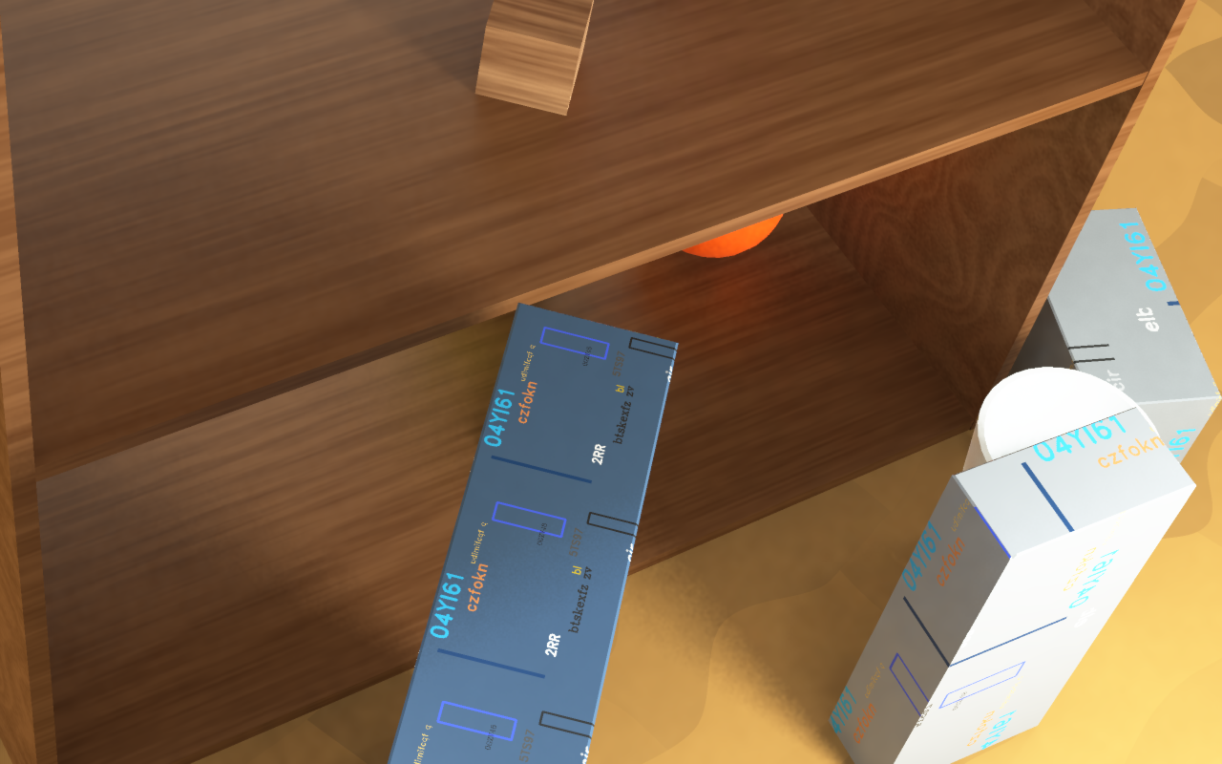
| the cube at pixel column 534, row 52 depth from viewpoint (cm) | 79.7 |
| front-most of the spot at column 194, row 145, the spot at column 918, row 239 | spot at column 194, row 145 |
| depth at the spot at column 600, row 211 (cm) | 79.3 |
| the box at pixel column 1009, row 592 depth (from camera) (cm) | 82.8 |
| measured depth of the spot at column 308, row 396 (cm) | 102.0 |
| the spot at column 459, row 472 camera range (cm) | 100.9 |
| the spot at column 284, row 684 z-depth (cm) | 92.9 |
